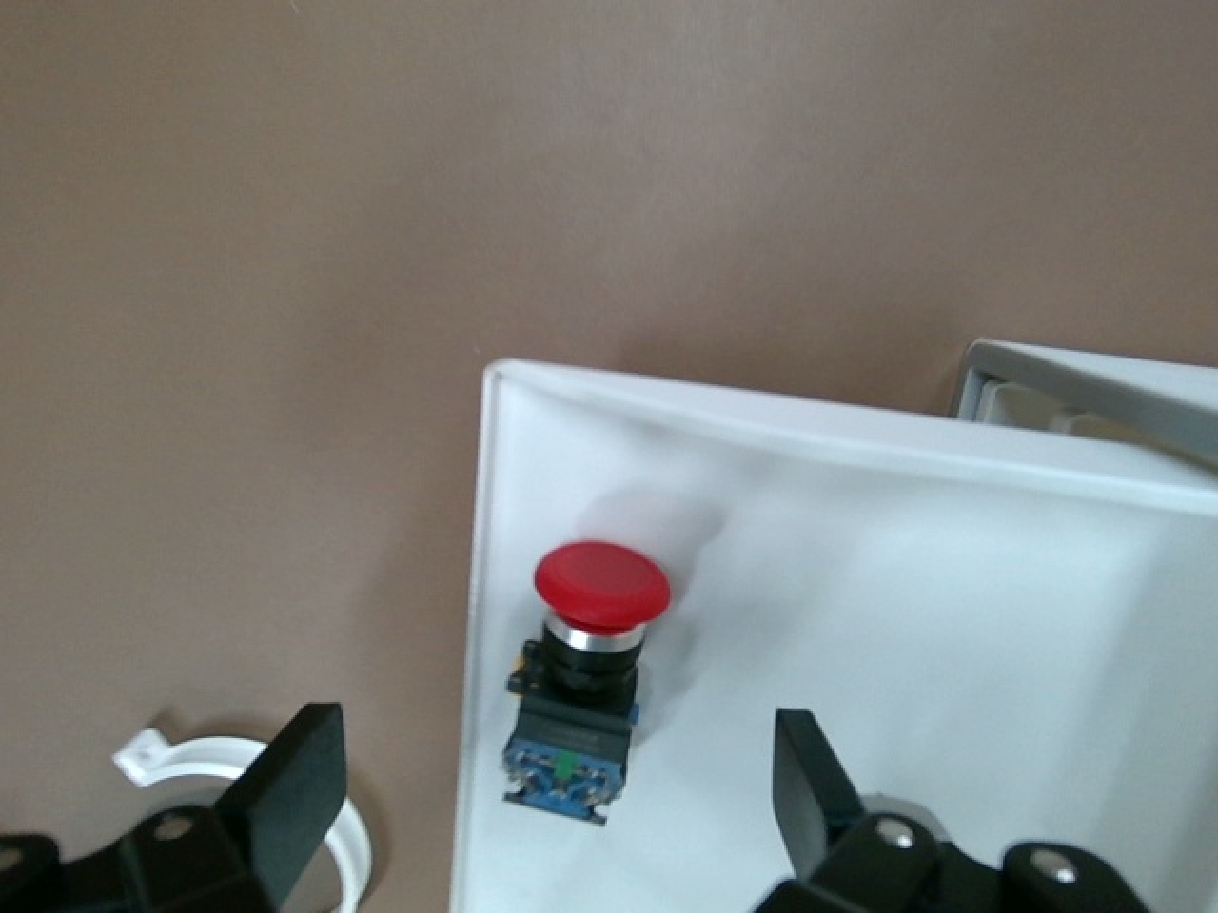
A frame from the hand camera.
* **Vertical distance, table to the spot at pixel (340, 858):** 1 inch
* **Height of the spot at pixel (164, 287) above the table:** 0 inches
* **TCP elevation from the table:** 8 inches
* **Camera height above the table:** 14 inches
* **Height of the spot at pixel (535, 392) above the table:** 6 inches
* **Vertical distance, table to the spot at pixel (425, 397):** 0 inches
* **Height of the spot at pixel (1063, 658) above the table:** 6 inches
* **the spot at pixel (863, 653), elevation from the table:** 6 inches
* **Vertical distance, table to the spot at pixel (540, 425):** 6 inches
